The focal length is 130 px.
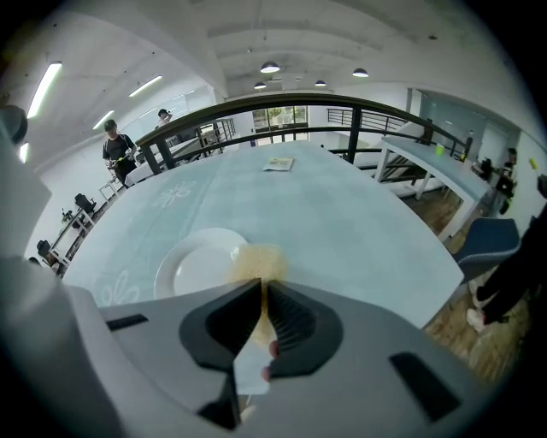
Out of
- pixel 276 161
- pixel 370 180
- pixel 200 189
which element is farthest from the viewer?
pixel 276 161

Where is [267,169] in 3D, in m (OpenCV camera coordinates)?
(0.002, -0.144, 0.371)

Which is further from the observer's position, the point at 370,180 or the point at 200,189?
the point at 200,189

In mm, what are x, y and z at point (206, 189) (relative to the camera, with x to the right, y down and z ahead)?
(-170, -80, 341)

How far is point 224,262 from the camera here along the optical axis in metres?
0.17

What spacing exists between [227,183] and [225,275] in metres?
0.26

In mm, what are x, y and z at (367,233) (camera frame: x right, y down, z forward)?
(155, 23, 169)

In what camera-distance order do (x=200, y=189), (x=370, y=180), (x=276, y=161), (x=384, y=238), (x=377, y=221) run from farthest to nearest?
(x=276, y=161)
(x=200, y=189)
(x=370, y=180)
(x=377, y=221)
(x=384, y=238)

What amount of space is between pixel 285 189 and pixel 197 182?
0.971 feet

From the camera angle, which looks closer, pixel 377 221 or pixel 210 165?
pixel 377 221

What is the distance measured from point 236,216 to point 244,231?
0.04 metres

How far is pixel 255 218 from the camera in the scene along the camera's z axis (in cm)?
22.6

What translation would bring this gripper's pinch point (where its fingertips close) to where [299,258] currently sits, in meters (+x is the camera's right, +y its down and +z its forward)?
(0.050, 0.000, 0.054)

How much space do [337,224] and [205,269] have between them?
0.21 metres

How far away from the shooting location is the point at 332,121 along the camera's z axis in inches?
193.43

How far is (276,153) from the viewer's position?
1.580ft

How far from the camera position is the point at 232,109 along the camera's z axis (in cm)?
59.4

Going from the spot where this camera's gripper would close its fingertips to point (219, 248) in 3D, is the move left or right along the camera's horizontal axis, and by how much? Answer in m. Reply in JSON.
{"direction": "left", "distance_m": 0.064}

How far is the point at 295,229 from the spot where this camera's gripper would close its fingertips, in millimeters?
109

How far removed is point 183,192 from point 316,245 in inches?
15.61

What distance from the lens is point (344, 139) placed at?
4717 millimetres

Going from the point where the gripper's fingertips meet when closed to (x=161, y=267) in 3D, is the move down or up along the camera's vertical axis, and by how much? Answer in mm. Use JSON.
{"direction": "down", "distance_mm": 22}

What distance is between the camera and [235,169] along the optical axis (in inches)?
16.25

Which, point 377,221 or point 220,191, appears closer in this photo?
point 377,221

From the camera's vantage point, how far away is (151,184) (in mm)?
510

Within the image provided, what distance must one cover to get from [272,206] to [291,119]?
6838 mm

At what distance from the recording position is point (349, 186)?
10.29 inches
